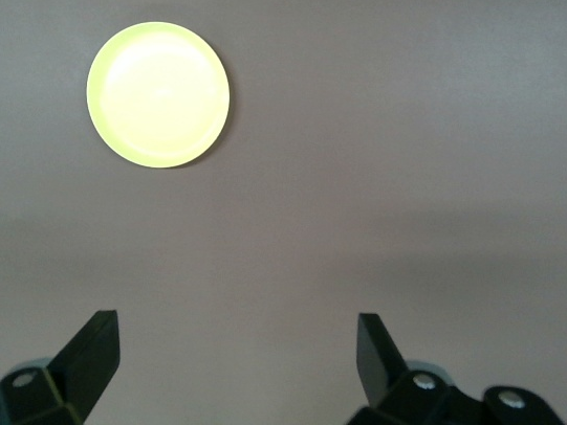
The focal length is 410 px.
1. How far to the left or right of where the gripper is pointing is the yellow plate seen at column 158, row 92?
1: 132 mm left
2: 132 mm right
1
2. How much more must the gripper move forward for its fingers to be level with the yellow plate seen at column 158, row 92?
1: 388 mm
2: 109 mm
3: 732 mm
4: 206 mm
1
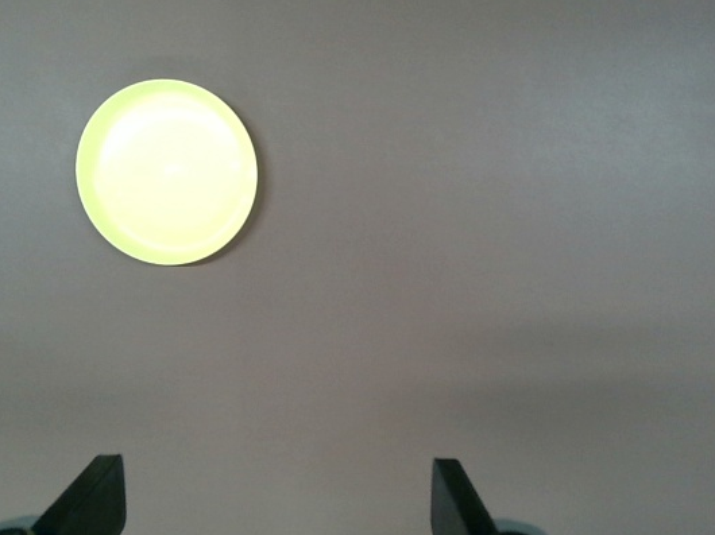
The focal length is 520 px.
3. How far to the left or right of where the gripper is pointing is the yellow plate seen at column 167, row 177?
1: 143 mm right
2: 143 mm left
2
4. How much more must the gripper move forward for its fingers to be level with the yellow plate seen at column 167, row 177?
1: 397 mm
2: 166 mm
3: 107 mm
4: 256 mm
1
